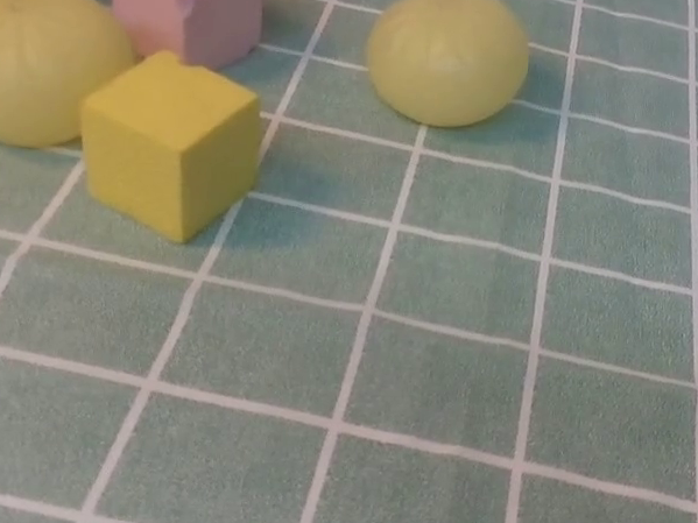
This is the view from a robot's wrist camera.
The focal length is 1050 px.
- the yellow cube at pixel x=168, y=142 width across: 5.5 cm.
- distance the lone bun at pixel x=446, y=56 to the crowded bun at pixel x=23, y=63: 12.8 cm.
